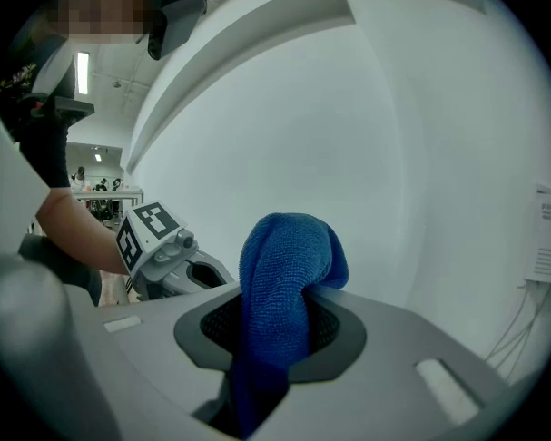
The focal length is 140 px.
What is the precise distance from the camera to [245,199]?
0.464m

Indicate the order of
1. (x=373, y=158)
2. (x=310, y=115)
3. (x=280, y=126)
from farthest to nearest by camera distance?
1. (x=280, y=126)
2. (x=310, y=115)
3. (x=373, y=158)

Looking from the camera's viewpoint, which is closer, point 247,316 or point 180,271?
point 247,316

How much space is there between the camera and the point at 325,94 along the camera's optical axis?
0.966ft

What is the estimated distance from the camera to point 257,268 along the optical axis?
0.284ft

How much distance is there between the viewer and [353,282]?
1.019 ft

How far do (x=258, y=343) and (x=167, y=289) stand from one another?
0.131 meters

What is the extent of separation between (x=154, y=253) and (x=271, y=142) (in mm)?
411

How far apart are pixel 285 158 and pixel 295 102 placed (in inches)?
7.57

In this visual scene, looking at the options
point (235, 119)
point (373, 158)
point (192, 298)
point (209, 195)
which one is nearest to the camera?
point (192, 298)

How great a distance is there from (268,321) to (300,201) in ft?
1.065

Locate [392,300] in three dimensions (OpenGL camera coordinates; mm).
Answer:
(300, -210, -260)

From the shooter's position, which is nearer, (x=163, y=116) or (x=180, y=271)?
(x=180, y=271)

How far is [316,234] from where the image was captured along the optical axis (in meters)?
0.097

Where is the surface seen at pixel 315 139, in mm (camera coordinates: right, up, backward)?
(108, 219, -328)

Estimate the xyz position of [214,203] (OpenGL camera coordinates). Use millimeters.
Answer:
(-259, 71, -553)

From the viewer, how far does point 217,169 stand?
536 mm

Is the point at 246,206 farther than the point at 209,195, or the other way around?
the point at 209,195

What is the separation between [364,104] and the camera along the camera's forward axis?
0.249m

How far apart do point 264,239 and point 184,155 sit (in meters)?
0.913

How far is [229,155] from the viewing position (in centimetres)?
49.5

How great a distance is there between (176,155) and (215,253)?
753 millimetres

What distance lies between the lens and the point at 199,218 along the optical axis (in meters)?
0.623
